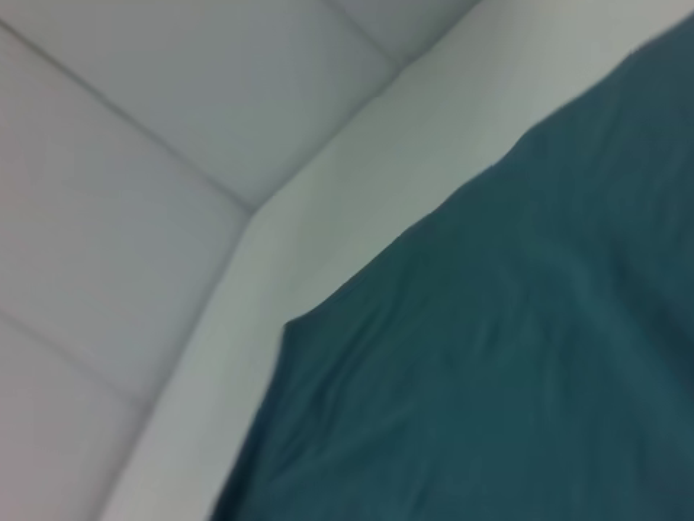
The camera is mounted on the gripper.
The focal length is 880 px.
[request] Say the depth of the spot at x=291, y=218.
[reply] It's roughly 117.4cm from the lens.
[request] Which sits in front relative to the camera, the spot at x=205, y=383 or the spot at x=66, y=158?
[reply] The spot at x=205, y=383, it seems.
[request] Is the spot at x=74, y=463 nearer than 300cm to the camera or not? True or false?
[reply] true
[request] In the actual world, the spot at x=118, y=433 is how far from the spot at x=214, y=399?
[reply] Estimated: 24.0cm.
